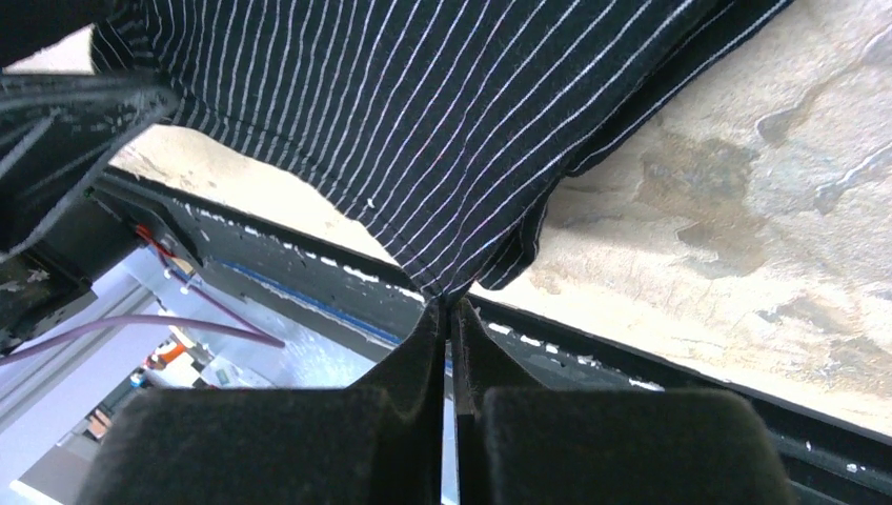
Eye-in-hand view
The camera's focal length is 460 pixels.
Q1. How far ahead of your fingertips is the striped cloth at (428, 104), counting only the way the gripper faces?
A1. 37 millimeters.

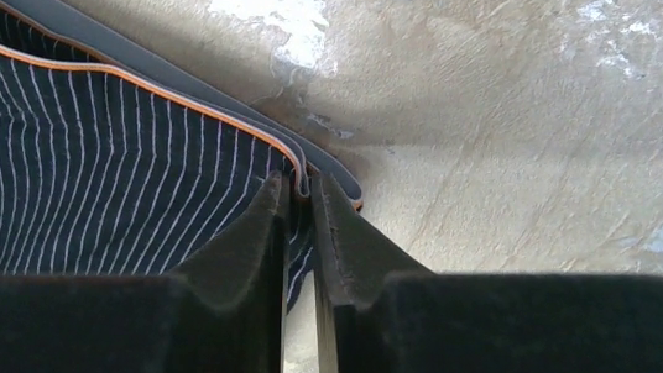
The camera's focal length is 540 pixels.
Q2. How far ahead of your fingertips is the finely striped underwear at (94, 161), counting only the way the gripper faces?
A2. 28 millimeters.

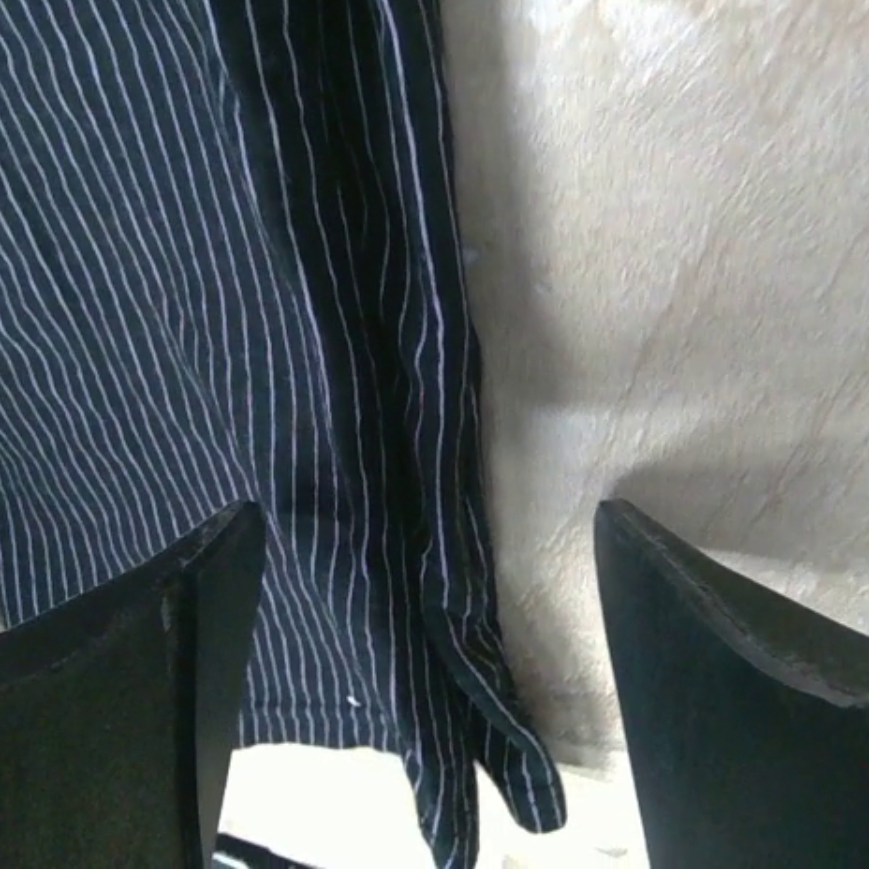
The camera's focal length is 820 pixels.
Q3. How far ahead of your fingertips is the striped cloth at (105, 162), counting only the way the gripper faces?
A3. 50 millimeters.

